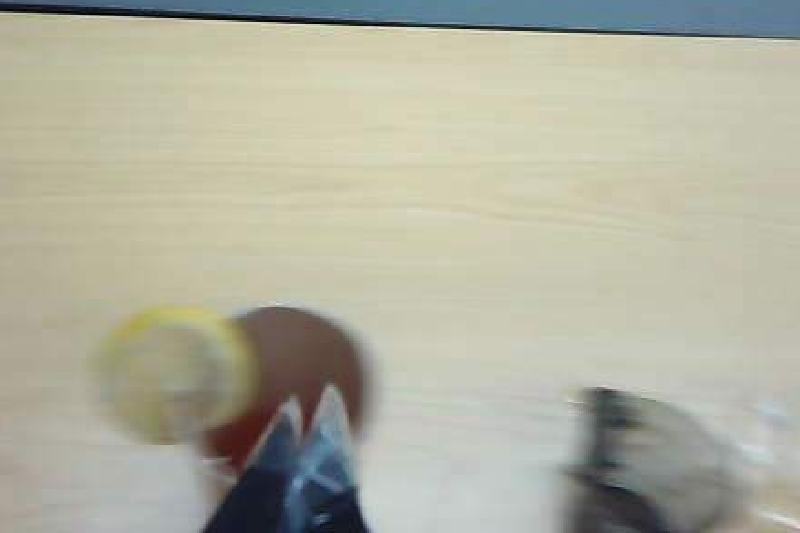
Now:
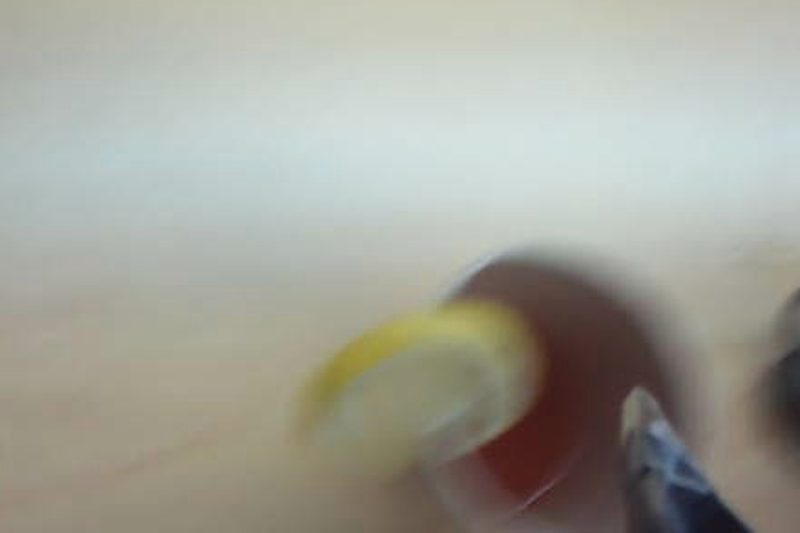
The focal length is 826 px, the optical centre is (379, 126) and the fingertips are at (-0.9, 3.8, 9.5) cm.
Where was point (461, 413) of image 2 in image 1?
[193, 384]
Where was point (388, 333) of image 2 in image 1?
[147, 314]
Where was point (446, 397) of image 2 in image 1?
[184, 368]
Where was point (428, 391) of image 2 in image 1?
[172, 362]
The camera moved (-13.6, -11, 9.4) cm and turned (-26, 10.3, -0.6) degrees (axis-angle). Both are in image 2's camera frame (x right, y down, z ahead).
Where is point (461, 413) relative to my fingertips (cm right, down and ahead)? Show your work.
Match in image 1: (193, 384)
Lens distortion: small
With the camera's turn undone = (193, 384) rotated by (26, -10.3, 0.6) degrees = (35, 0)
Disparity in x = 35 − 461 = -426 px
Pixels from centre = 35 − 379 = -344 px
Depth = (focal length × move right − pixels from centre × move ahead) / disparity = (826 × (-13.6) − (-344) × 9.4) / (-426) = (-11233.6 − (-3233.6)) / (-426) = -8000 / (-426) = 18.8 cm
Right of the camera = (x − centre x) × depth / focal length = (461 − 379) × 18.8 / 826 = 1.9 cm
Down from the camera = (y − centre y) × depth / focal length = (413 − 126) × 18.8 / 826 = 6.5 cm
Offset = (right, down, depth) − fingertips = (1.9, 6.5, 18.8) − (-0.9, 3.8, 9.5) = (2.8, 2.7, 9.3) cm
Between the fingers? no
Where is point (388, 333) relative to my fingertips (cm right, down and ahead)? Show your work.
Match in image 1: (147, 314)
Lens distortion: small
With the camera's turn undone = (147, 314) rotated by (26, -10.3, 0.6) degrees = (-27, -72)
Disparity in x = -27 − 388 = -415 px
Pixels from centre = -27 − 379 = -406 px
Depth = (focal length × move right − pixels from centre × move ahead) / disparity = (826 × (-13.6) − (-406) × 9.4) / (-415) = (-11233.6 − (-3816.4)) / (-415) = -7417.2 / (-415) = 17.9 cm
Right of the camera = (x − centre x) × depth / focal length = (388 − 379) × 17.9 / 826 = 0.2 cm
Down from the camera = (y − centre y) × depth / focal length = (333 − 126) × 17.9 / 826 = 4.5 cm
Offset = (right, down, depth) − fingertips = (0.2, 4.5, 17.9) − (-0.9, 3.8, 9.5) = (1.1, 0.7, 8.4) cm
Between the fingers? no
